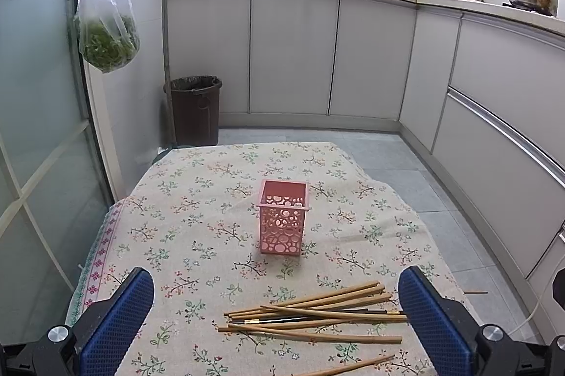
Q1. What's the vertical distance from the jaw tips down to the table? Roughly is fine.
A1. 287 mm

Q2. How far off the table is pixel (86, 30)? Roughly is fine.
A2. 374 mm

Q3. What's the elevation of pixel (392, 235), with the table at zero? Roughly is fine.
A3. 0 mm

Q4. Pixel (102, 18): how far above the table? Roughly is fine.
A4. 390 mm

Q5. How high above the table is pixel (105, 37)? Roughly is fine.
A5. 358 mm

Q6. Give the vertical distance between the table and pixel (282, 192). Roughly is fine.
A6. 78 mm

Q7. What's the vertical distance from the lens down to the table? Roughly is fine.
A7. 391 mm

